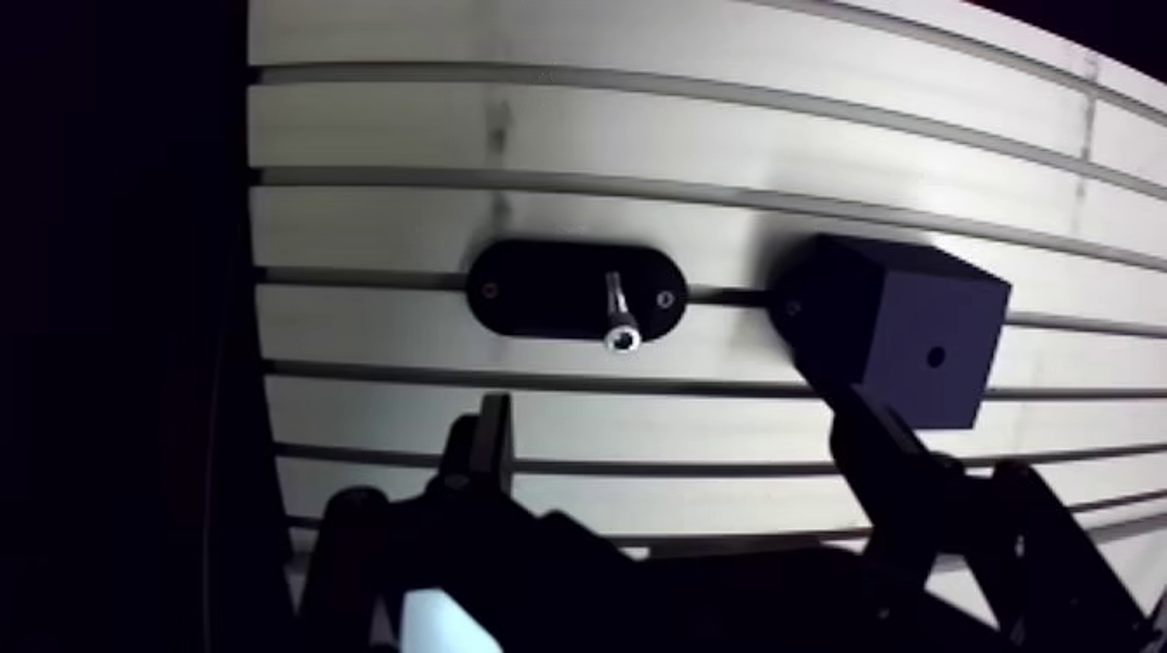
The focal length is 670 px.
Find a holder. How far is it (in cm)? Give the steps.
Position in the image: (537, 287)
Edges: (464, 285), (689, 303)
Size in pixels = √((689 - 464)² + (303 - 285)²) = 226 px
Actual size ≈ 10.7 cm
Distance from the camera = focal length · actual size / size in pixels = 670 · 10.7 / 226 = 31.7 cm
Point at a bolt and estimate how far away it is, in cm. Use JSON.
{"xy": [617, 316], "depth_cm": 27.5}
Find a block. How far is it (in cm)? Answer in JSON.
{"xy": [893, 327], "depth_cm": 25.8}
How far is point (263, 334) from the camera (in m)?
0.322
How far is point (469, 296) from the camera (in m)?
0.309
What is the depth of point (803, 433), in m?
0.354
